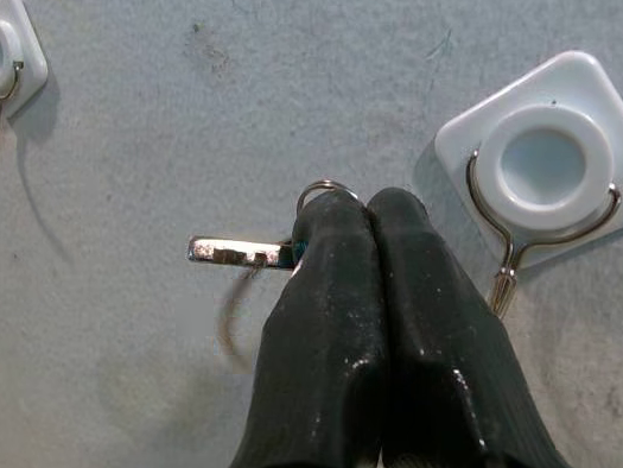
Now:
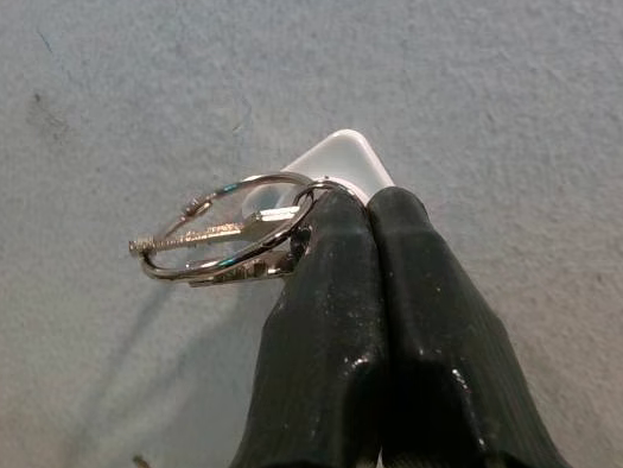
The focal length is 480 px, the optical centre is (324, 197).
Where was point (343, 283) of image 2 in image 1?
on the gripper
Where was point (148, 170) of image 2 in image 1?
[320, 102]
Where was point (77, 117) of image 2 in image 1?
[240, 46]
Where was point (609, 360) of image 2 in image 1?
out of view
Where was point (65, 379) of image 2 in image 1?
[210, 320]
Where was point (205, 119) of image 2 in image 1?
[393, 44]
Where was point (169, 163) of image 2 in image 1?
[345, 93]
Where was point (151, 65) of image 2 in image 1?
out of view
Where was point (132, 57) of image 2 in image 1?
out of view
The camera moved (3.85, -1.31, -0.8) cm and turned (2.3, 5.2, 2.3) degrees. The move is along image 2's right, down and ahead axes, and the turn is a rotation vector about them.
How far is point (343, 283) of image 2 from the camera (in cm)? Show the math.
Same point in image 1: it moves with the camera, so can't triangulate
Estimated depth ≈ 6.8 cm
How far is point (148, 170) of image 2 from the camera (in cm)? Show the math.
Same point in image 1: (320, 102)
Lens distortion: small
With the camera's turn undone = (320, 102) rotated by (-2.3, -5.2, -2.3) degrees = (273, 123)
Parallax in x = 273 - 148 = 125 px
Pixels from centre = 273 - 324 = -51 px
Depth = (focal length × move right - pixels from centre × move ahead) / parallax = (480 × 3.85 - (-51) × (-0.8)) / 125 = (1848 - 40.8) / 125 = 1807.2 / 125 = 14.5 cm
